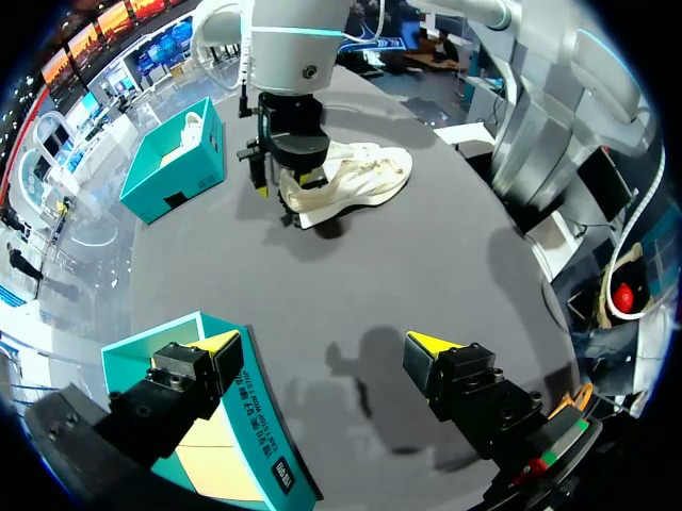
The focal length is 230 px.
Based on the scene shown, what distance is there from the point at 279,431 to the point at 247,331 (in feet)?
0.619

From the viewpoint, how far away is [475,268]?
1.220 feet

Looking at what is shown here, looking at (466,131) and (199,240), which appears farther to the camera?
(466,131)

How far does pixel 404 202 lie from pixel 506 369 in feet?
1.311

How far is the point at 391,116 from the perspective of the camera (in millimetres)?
588

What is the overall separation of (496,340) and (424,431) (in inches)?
8.08

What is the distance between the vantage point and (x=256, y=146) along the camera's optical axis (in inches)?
11.56

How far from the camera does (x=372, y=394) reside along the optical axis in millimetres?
307

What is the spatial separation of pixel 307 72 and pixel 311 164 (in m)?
0.110

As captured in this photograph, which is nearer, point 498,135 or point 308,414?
point 308,414

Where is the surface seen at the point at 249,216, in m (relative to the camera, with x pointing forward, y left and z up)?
(0.474, 0.187, 0.085)

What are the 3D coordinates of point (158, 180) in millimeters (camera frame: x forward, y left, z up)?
(421, 446, 189)

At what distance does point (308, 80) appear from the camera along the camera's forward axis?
0.582 feet

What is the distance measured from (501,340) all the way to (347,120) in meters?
0.681

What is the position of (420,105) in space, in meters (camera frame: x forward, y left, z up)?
(1.920, -0.935, 1.612)

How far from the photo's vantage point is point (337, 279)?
39.5 centimetres

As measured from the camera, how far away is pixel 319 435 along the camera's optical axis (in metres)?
0.282

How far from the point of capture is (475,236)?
39.8 cm

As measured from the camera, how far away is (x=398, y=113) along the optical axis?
59.4 centimetres

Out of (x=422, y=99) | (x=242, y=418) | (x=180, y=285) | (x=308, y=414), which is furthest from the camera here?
(x=422, y=99)

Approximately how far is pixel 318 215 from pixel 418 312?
0.257 m

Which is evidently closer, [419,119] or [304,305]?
[304,305]

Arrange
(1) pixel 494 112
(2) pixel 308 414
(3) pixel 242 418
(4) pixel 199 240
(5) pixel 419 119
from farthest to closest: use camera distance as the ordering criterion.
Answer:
(1) pixel 494 112, (5) pixel 419 119, (4) pixel 199 240, (2) pixel 308 414, (3) pixel 242 418
